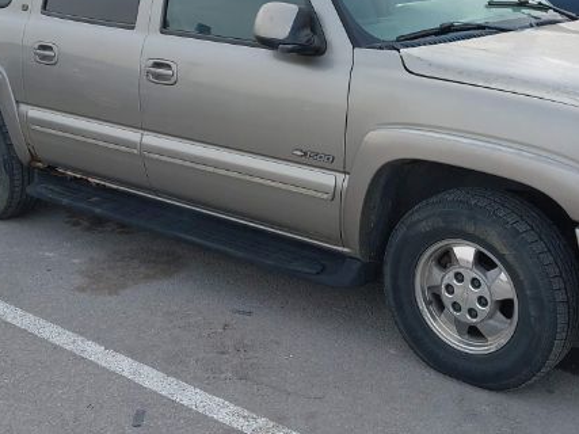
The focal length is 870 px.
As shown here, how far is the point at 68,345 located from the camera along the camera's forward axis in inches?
159

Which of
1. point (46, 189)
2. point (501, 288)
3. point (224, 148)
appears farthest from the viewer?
point (46, 189)

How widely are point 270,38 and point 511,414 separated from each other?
1.79 m

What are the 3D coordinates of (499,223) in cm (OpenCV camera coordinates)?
(79, 2, 322)

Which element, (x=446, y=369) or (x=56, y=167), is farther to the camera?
(x=56, y=167)

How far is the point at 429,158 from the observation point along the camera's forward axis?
11.0 feet

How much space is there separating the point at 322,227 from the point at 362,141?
1.63 feet

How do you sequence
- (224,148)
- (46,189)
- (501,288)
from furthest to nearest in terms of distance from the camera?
(46,189), (224,148), (501,288)

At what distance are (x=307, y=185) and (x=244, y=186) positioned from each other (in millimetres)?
382

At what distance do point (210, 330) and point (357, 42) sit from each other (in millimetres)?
1525

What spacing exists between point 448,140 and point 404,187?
19.9 inches

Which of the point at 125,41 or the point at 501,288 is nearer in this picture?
the point at 501,288

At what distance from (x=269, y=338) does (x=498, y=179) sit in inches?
53.0

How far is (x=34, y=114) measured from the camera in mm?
5004

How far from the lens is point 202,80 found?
4.05 meters

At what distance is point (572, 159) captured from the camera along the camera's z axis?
9.84 ft

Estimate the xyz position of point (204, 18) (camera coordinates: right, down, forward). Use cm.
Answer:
(-41, -95, 413)

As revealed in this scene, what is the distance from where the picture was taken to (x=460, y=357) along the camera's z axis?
3542 mm

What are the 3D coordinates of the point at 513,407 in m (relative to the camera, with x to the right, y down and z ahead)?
(0.88, 0.75, 3.41)

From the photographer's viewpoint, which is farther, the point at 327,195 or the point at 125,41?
the point at 125,41

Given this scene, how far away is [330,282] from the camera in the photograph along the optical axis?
3792mm

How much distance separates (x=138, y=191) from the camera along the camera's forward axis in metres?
4.71

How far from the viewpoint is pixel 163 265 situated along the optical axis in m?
4.94
